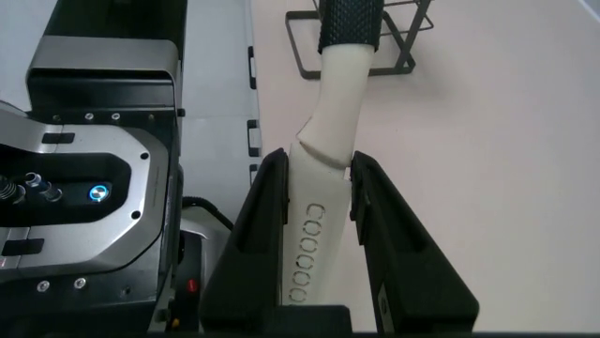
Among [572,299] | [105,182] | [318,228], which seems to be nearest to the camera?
[318,228]

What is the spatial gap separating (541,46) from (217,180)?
965 millimetres

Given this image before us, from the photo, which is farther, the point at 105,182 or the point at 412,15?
the point at 412,15

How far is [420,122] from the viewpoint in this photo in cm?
30.7

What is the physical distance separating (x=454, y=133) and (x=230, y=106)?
1.082 meters

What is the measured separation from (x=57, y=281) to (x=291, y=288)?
23.4cm

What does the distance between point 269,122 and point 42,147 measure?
21.7cm

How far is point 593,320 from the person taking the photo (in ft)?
0.747

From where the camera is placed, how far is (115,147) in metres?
0.301

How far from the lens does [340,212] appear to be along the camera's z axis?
0.123 meters

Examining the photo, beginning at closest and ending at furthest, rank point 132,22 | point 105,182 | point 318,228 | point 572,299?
point 318,228, point 572,299, point 105,182, point 132,22

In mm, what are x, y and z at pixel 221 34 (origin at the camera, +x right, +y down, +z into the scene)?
(-370, -651, 1501)

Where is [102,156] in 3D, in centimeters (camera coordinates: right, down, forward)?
(-18.9, -1.1, 29.6)

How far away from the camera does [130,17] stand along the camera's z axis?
0.377 m

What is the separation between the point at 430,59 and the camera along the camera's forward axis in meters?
0.352

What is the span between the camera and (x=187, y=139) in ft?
3.964

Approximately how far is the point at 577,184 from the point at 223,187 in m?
0.972

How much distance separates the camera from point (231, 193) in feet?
3.595

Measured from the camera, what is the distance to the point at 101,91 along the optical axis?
1.102ft

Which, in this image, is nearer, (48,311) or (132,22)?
(48,311)

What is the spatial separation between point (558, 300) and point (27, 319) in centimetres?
41.9

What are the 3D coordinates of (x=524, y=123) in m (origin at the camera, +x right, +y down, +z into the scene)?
(0.233, -0.045, 0.312)

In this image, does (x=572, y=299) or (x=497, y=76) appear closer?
(x=572, y=299)
